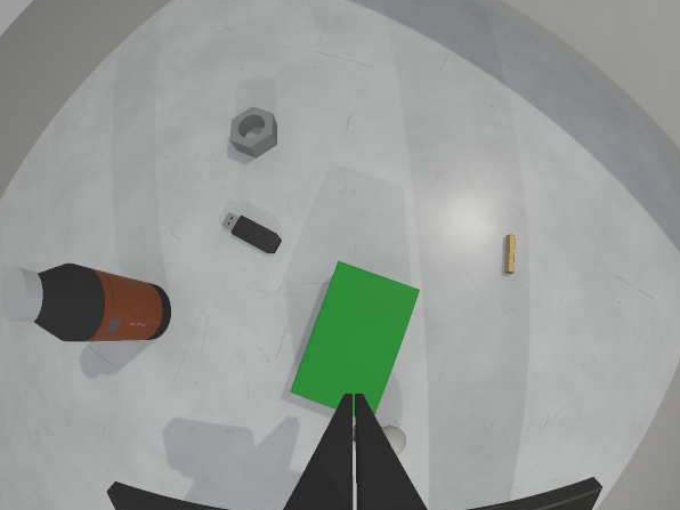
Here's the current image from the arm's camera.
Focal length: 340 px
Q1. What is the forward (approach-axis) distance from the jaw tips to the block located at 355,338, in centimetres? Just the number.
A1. 8.2

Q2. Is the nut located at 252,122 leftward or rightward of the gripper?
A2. left

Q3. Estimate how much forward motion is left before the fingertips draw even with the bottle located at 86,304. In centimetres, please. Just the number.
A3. 2.2

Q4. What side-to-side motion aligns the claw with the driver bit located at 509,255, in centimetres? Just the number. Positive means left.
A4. -12.9

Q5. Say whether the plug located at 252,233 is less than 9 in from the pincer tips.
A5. yes

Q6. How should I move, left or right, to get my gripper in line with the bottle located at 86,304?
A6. left

